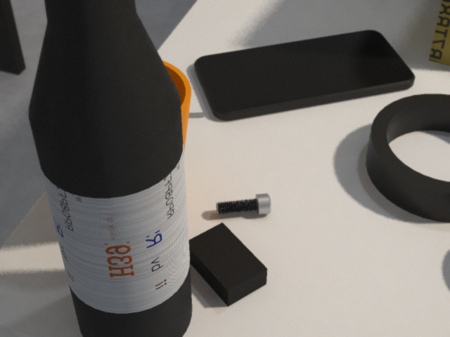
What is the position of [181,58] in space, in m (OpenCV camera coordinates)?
(-0.034, -0.084, 0.552)

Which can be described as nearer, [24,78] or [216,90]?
[216,90]

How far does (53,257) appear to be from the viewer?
40.7cm

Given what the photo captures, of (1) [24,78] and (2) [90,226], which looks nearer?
(2) [90,226]

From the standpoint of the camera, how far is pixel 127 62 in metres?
0.255

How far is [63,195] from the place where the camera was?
285mm

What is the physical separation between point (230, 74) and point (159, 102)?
0.849 feet

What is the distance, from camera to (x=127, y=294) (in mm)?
321

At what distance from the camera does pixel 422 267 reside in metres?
0.401

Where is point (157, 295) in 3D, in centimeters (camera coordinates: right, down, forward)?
(-3.1, 5.8, 33.0)

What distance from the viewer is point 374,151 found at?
440mm

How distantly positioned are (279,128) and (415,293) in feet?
0.506

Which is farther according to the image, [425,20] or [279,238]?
[425,20]

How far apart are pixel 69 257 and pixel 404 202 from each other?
21.0 cm

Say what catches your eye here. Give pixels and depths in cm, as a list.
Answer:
- phone (301,74): 52.2 cm
- block (226,264): 38.6 cm

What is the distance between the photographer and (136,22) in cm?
25.8

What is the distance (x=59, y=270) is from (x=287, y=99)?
7.82 inches

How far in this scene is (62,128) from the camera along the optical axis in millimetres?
263
